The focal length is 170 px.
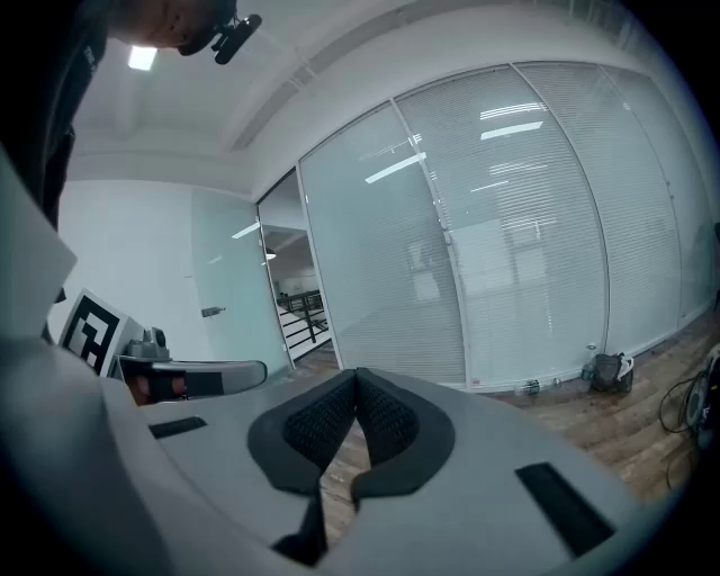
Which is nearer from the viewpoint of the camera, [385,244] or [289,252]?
[385,244]

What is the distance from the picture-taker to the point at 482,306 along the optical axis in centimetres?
92.3

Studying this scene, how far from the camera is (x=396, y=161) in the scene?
1048 mm

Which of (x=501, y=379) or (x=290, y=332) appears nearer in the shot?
(x=501, y=379)

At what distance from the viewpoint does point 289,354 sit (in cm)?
210.5

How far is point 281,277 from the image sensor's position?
361.6 cm

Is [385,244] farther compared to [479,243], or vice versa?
[385,244]

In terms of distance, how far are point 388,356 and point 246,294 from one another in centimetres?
170.8

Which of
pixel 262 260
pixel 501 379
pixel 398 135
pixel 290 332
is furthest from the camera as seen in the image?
pixel 290 332

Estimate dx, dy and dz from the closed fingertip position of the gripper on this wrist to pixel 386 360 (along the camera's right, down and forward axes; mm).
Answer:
(238, 576, 1226)

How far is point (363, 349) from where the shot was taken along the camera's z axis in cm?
142.5

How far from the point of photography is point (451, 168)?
2.888ft

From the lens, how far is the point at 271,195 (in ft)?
6.601

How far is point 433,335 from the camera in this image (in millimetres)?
1114

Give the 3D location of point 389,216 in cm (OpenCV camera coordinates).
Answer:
(22.1, -48.4, 114.6)

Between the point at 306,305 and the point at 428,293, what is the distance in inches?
90.65

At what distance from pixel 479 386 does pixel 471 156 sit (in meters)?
1.554

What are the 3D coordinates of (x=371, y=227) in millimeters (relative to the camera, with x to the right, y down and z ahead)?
(98, -425, 1227)

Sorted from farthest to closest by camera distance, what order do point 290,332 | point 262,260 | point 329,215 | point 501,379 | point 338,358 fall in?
point 290,332 > point 262,260 > point 338,358 > point 329,215 > point 501,379

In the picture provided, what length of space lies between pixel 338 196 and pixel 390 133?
0.655 m

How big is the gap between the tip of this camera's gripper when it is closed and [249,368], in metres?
0.103

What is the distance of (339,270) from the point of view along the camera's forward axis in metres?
1.429

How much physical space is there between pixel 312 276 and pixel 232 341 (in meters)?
1.931

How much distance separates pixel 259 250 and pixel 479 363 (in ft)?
8.384

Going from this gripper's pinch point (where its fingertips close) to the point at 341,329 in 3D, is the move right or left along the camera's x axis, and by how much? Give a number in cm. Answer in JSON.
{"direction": "left", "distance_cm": 14.9}

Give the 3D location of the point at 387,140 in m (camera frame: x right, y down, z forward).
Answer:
(0.219, -1.093, 1.045)

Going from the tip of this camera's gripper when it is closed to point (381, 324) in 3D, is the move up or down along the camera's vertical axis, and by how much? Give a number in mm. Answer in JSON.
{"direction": "down", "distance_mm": 259}
